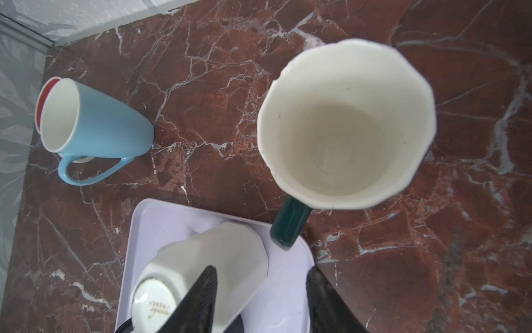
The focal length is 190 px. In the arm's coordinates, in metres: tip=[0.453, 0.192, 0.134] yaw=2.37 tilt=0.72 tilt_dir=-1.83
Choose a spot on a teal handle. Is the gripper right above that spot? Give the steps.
Teal handle: at (291, 220)
Going straight down, the gripper lands at: (299, 234)
Offset right in the picture ≈ 0.014 m (measured in the arm's xy plane; from this camera angle, the point appears left of the landing spot)
Offset up in the picture ≈ 0.023 m
Picture right, in the arm's axes = (cos(yaw), sin(yaw)) = (cos(2.37), sin(2.37)) = (-0.717, 0.697)
Picture up, in the arm's axes = (-sin(yaw), cos(yaw)) = (-0.697, -0.717)
Move = offset right × picture right + offset up × picture up = 0.014 × (-0.717, 0.697) + 0.023 × (-0.697, -0.717) = (-0.026, -0.007) m
Target = tip + move = (0.453, 0.192) + (-0.026, -0.007) = (0.427, 0.185) m
Length of the move = √((-0.026)² + (-0.007)²) = 0.027 m
Lined up (within 0.02 m)? 0.027 ≥ 0.02, so no
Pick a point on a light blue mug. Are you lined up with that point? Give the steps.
Light blue mug: at (89, 125)
Going straight down, the gripper lands at: (299, 234)
Offset right in the picture ≈ -0.218 m
Offset up in the picture ≈ 0.112 m
Picture right, in the arm's axes = (cos(yaw), sin(yaw)) = (cos(2.37), sin(2.37)) = (-0.717, 0.697)
Picture up, in the arm's axes = (-sin(yaw), cos(yaw)) = (-0.697, -0.717)
Move = offset right × picture right + offset up × picture up = -0.218 × (-0.717, 0.697) + 0.112 × (-0.697, -0.717) = (0.078, -0.232) m
Target = tip + move = (0.453, 0.192) + (0.078, -0.232) = (0.531, -0.040) m
Length of the move = √(0.078² + (-0.232)²) = 0.245 m
Lined up (within 0.02 m)? 0.245 ≥ 0.02, so no
